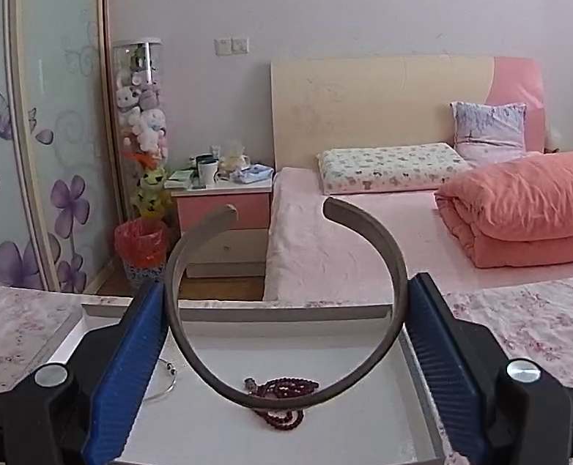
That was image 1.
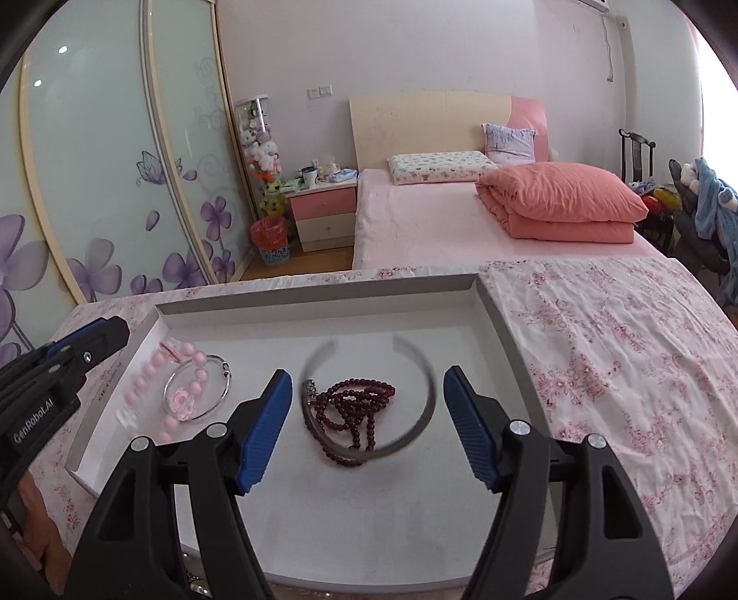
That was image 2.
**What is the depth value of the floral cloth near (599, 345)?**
0.17 metres

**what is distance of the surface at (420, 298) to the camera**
0.23 metres

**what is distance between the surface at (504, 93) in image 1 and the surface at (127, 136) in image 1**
1.94 metres

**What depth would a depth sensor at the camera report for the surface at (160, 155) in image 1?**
2.15 metres

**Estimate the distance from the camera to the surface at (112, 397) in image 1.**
0.08 metres

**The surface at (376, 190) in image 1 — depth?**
1.83 metres

